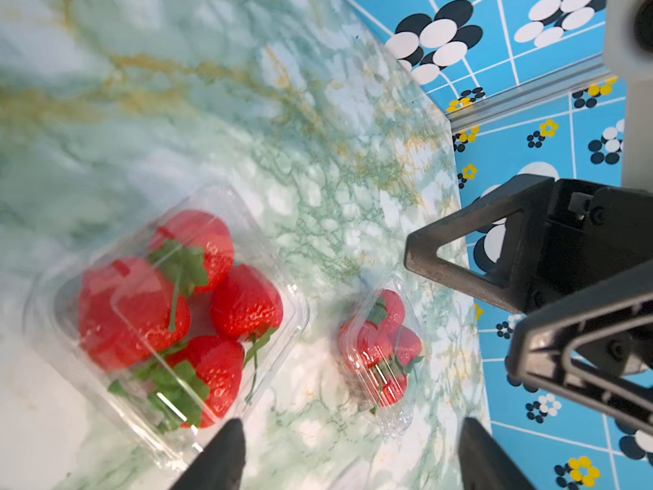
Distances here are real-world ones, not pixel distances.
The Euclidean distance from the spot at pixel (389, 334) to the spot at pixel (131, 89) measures 24.7 cm.
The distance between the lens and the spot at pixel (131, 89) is 18.8 cm.
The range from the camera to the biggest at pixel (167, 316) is 15.5 cm.
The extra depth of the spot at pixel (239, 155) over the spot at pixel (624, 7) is 12.6 cm.
